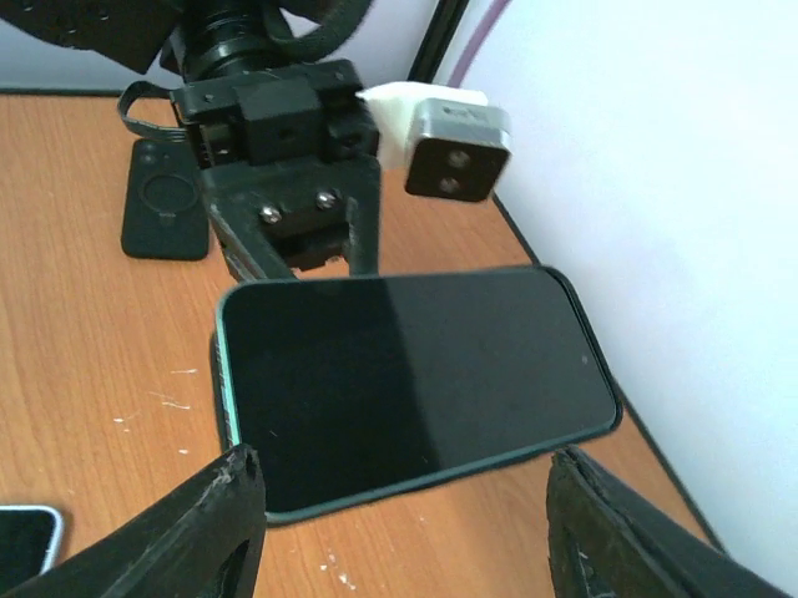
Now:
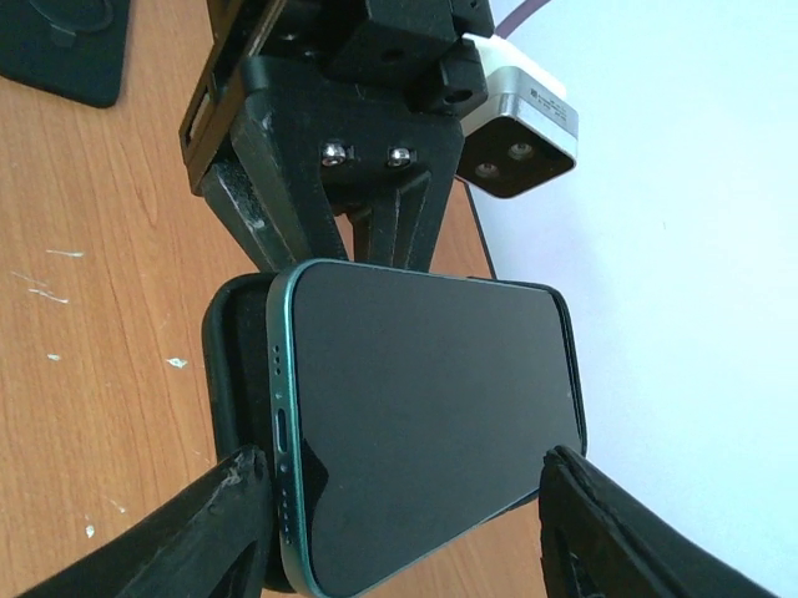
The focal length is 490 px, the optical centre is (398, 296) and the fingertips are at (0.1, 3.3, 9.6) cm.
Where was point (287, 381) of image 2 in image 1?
[224, 378]
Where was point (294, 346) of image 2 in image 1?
[229, 352]
